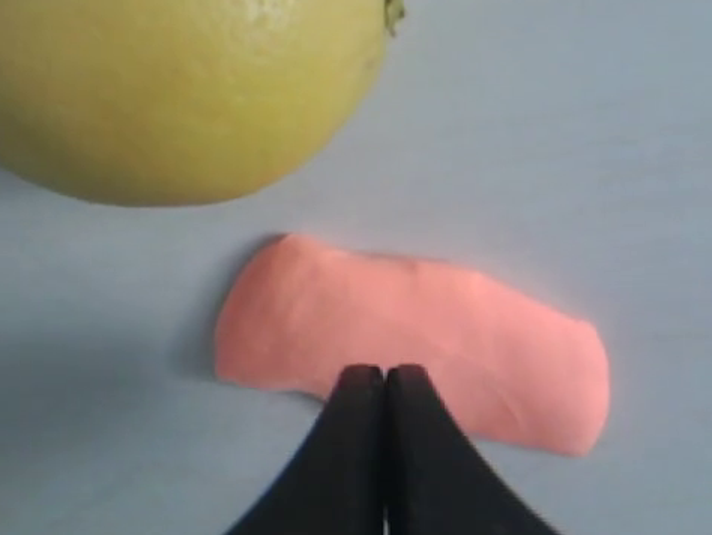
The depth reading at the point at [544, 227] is 0.147 metres.
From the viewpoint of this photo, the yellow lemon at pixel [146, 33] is 0.087 metres away.
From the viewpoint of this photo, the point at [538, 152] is 0.142 metres away.
